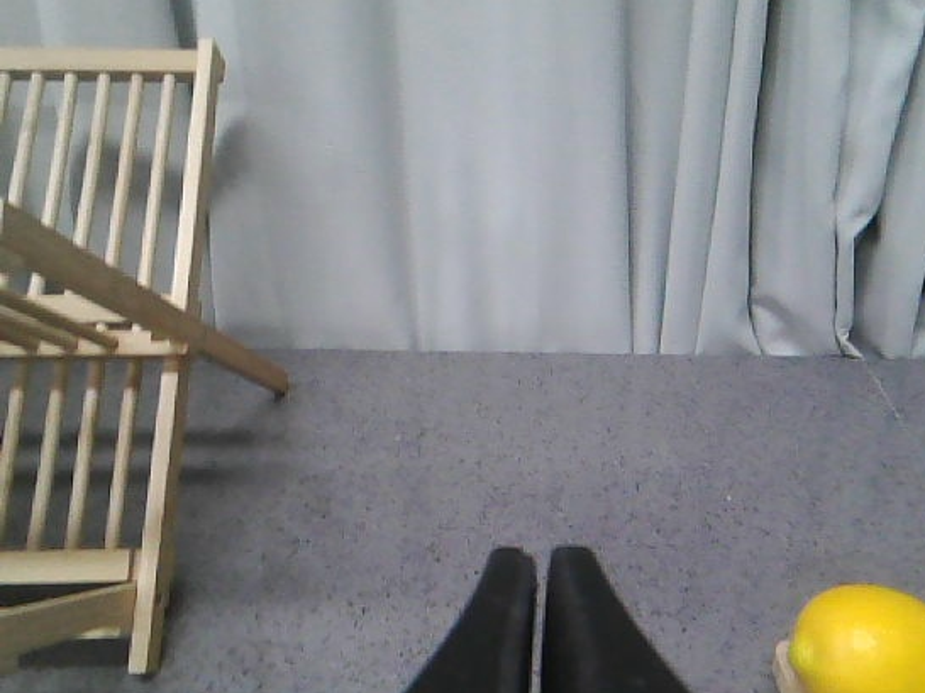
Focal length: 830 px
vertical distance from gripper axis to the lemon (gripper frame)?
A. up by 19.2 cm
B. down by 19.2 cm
B.
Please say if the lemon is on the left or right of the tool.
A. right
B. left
A.
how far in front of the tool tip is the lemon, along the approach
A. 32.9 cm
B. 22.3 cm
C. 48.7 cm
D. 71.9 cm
B.
